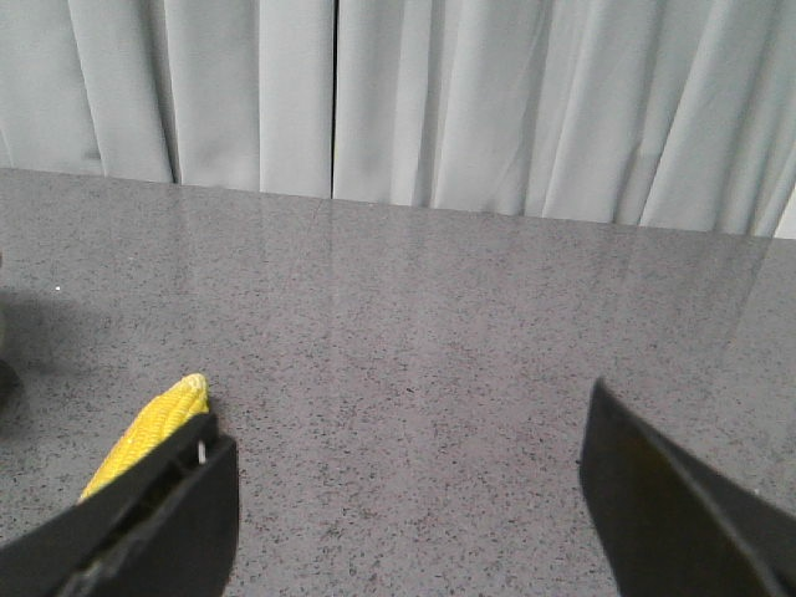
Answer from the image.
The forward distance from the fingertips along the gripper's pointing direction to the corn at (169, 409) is 21.9 centimetres.
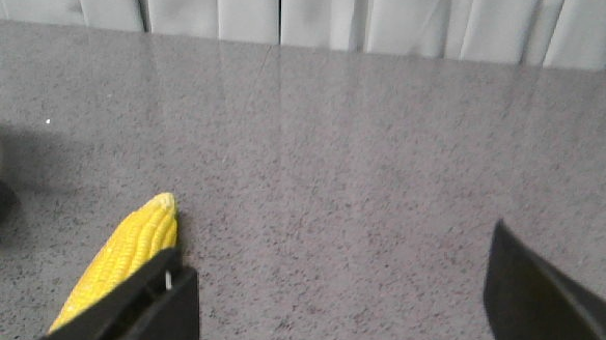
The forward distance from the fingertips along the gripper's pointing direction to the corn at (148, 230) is 21.2 centimetres.
